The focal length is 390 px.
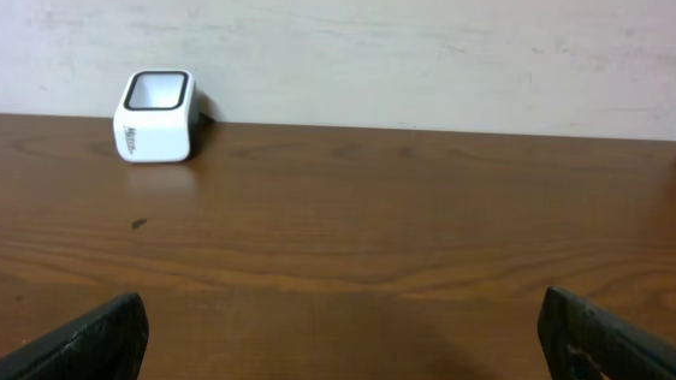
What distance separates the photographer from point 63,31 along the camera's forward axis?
542 millimetres

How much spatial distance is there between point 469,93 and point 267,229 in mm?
375

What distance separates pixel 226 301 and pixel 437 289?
0.17 meters

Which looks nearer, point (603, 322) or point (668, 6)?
point (603, 322)

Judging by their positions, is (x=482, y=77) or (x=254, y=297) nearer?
(x=254, y=297)

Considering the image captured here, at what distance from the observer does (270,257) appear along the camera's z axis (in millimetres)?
354

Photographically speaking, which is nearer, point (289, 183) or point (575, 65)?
point (289, 183)

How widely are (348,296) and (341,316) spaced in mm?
22

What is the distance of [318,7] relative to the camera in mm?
521

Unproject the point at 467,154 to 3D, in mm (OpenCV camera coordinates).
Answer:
(181, -50, 546)

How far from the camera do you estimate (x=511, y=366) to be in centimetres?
27.2

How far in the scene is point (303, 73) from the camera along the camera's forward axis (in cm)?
56.9

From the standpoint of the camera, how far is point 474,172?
1.660ft

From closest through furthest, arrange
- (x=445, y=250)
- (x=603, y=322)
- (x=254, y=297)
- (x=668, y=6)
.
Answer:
(x=603, y=322), (x=254, y=297), (x=445, y=250), (x=668, y=6)

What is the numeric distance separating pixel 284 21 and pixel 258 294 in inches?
15.03

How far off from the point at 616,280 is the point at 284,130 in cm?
44.6

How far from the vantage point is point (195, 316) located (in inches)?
11.67

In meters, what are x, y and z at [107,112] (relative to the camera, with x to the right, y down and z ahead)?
(-0.362, -0.122, 0.605)

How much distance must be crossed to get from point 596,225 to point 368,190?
0.25m

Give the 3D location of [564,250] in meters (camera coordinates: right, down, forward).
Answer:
(0.220, 0.059, 0.378)

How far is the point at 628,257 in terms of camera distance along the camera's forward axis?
374mm

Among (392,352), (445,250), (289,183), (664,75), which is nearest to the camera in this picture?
(392,352)

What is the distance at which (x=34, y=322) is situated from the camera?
285 millimetres
